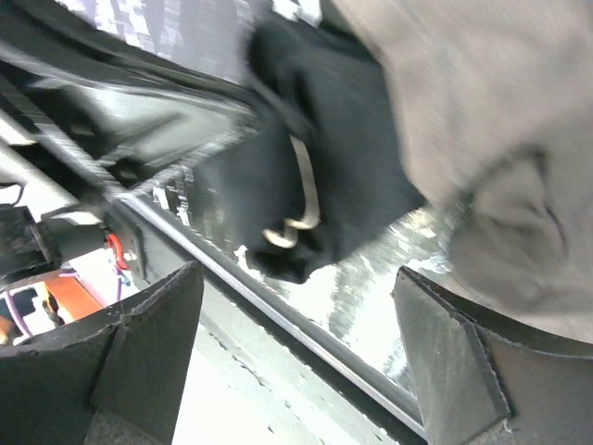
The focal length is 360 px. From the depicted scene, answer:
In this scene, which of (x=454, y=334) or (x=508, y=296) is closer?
(x=454, y=334)

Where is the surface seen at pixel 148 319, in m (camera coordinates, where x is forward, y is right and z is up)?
(0.096, -0.040, -0.025)

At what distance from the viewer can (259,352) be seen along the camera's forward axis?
298 mm

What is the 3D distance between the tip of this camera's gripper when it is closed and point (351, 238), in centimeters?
3.6

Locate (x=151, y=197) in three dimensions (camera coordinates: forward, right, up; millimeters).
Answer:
(345, -142, 27)

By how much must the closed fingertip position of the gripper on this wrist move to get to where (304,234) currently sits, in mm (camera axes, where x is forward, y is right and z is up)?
(18, 4, 16)

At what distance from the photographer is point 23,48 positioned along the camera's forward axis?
0.430 feet

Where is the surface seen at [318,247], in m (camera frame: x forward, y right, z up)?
(0.172, 0.009, -0.010)

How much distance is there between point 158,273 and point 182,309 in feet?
0.987

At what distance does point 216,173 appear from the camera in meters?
0.183

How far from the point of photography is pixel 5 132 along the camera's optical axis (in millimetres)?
145

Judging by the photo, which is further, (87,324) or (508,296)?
(508,296)

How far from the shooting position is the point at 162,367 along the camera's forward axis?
10.6cm

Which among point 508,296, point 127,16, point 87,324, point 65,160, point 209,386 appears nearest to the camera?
point 87,324

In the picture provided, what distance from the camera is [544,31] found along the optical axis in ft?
0.341

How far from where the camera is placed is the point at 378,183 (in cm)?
15.0

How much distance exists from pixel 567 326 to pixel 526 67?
9.1cm

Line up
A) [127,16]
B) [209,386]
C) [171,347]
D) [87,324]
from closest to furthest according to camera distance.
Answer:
[87,324] → [171,347] → [127,16] → [209,386]

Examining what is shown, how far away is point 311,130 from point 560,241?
10.4 centimetres

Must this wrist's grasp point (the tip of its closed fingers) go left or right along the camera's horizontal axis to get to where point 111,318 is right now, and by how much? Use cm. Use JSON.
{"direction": "left", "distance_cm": 4.5}

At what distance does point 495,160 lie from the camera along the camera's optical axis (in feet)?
0.388

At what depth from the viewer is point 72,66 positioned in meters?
0.139

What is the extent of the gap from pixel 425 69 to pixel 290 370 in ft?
0.751

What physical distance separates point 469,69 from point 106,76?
0.442 ft

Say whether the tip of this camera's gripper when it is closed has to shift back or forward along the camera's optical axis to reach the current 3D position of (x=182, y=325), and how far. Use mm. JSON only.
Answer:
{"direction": "back", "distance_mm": 26}

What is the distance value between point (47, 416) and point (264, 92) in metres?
0.145
